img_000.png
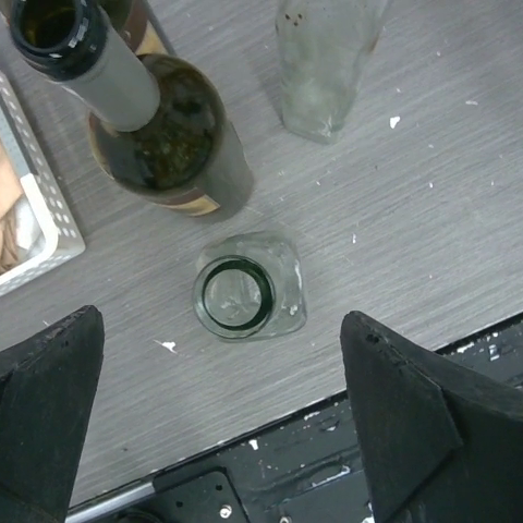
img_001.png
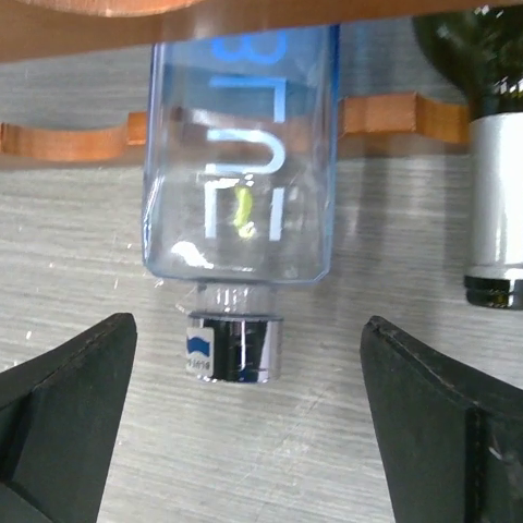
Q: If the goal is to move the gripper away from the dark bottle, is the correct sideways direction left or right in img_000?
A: Right
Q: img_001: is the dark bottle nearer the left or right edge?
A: Right
